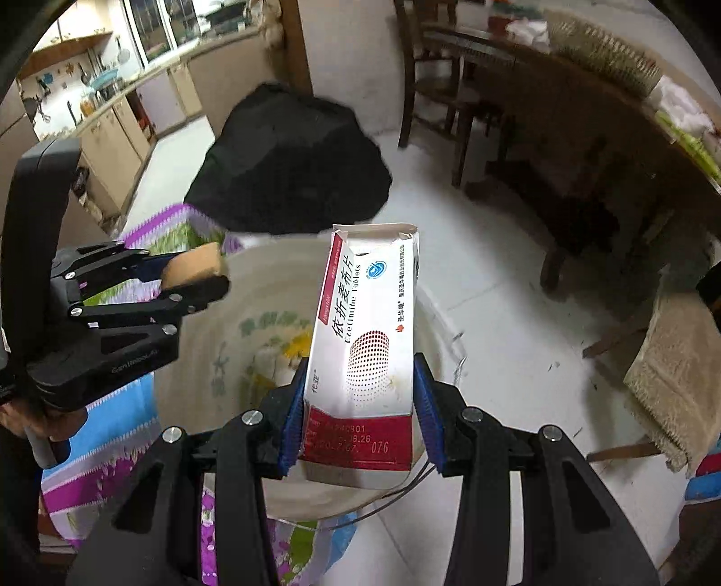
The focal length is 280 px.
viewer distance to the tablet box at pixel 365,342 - 4.8 in
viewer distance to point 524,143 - 40.0 in
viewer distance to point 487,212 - 41.1 in
